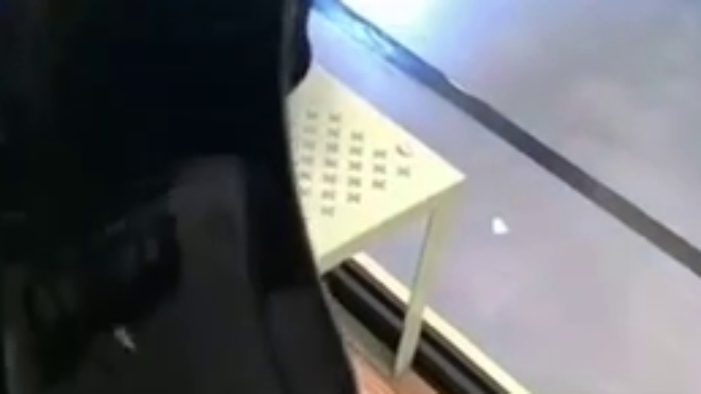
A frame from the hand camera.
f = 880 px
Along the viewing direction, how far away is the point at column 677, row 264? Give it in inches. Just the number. 76.6
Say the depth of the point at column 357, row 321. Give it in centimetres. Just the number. 54.0
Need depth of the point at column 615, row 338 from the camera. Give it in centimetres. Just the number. 175.7
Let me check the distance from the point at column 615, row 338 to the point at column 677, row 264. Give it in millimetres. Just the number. 292
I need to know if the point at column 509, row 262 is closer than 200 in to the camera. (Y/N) Y
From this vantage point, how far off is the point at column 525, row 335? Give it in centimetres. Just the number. 172.8
